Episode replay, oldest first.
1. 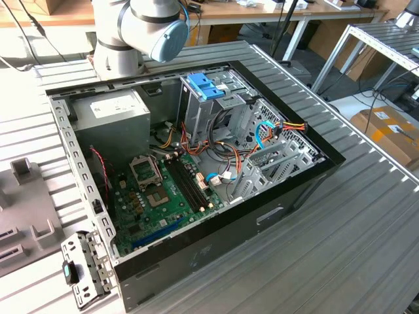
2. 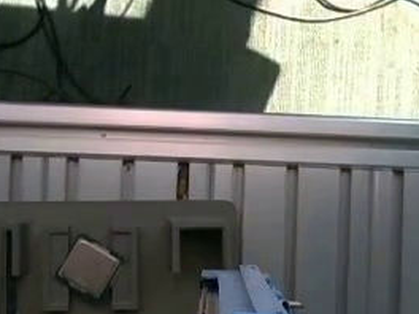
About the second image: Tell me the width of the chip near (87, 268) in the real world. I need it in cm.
about 3.6 cm
